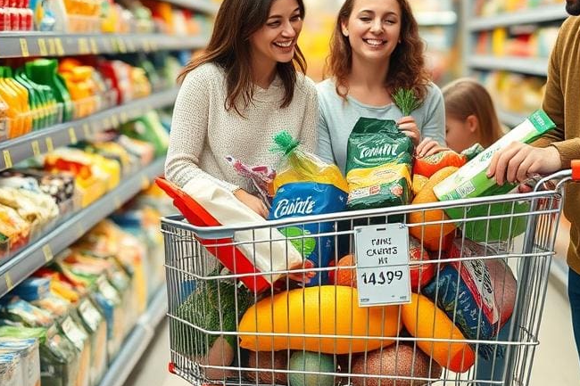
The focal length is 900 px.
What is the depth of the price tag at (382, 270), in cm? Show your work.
Opposite edges: (383, 224), (383, 306)
True span ≈ 15.8 cm
Apparent span = 306 - 224 = 82 px
Distance from the camera = focal length × true span / apparent span = 900 × 15.8 / 82 = 173.4 cm
